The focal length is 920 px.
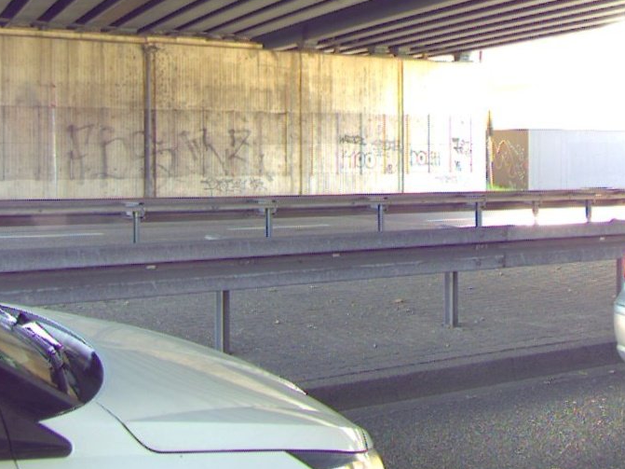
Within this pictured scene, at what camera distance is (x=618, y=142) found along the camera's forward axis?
40.0 metres

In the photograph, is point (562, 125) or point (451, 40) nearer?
point (451, 40)

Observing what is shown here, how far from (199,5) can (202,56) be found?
394 cm

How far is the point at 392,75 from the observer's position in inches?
1274

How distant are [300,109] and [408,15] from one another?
5343 millimetres

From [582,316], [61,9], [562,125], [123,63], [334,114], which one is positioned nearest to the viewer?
[582,316]

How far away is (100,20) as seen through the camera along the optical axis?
1050 inches

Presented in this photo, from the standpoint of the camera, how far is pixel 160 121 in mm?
27376

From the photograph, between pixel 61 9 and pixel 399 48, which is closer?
pixel 61 9

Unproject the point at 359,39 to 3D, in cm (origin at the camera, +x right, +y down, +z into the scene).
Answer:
(170, -692, 3350)

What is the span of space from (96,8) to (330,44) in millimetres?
10148

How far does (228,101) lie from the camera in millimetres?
28685

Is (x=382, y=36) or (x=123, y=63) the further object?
(x=382, y=36)

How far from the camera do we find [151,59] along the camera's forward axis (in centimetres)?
2705

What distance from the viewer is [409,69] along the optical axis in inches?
1289

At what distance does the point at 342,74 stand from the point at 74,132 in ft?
31.7

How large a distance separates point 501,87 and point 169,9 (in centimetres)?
1739

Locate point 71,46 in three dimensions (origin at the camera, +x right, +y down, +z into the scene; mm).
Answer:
(-6944, -5191, 25647)

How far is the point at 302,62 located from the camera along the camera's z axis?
1186 inches

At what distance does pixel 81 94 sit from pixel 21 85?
5.67ft

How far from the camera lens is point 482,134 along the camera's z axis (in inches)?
1402

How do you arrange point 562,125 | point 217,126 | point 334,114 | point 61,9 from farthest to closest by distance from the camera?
point 562,125 → point 334,114 → point 217,126 → point 61,9

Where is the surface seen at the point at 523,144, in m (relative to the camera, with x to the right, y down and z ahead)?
(8.40, -3.47, 37.07)
